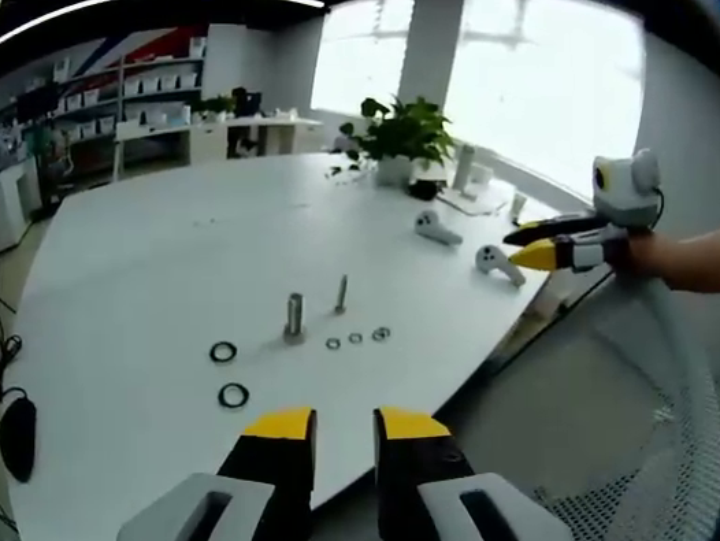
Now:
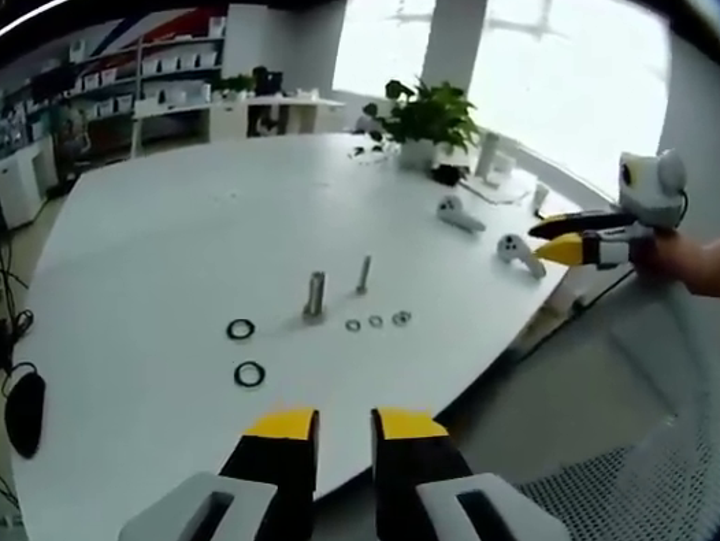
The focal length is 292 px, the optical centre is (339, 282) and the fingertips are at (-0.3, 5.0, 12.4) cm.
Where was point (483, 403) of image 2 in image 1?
[466, 413]
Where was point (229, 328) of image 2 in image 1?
[211, 351]
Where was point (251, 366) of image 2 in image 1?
[234, 387]
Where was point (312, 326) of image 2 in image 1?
[293, 346]
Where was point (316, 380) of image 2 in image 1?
[300, 398]
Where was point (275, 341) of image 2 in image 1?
[258, 362]
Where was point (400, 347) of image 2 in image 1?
[381, 362]
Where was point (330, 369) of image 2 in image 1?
[312, 387]
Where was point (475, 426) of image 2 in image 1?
[460, 436]
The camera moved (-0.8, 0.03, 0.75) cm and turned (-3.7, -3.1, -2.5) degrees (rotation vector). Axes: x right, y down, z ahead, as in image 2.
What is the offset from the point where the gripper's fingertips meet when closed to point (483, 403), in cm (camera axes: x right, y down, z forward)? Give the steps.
Same point in image 1: (466, 413)
Lens distortion: too large to triangulate
Depth by eye ≈ 29.5 cm
Right of the camera ≈ 17.1 cm
Down from the camera ≈ 14.4 cm
Offset = (right, down, depth) - fingertips = (17.1, 14.4, 29.5) - (-0.3, 5.0, 12.4) = (17.4, 9.4, 17.1) cm
Between the fingers? no
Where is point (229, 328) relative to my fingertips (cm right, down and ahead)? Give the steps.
Same point in image 1: (211, 351)
Lens distortion: small
With the camera's turn undone = (211, 351) rotated by (3.7, 3.1, 2.5) degrees = (228, 325)
Parallax in y = 325 - 328 = -3 px, too small to triangulate
Depth by eye ≈ 34.8 cm
Right of the camera ≈ -14.0 cm
Down from the camera ≈ 5.8 cm
Offset = (right, down, depth) - fingertips = (-14.0, 5.8, 34.8) - (-0.3, 5.0, 12.4) = (-13.7, 0.8, 22.4) cm
Between the fingers? no
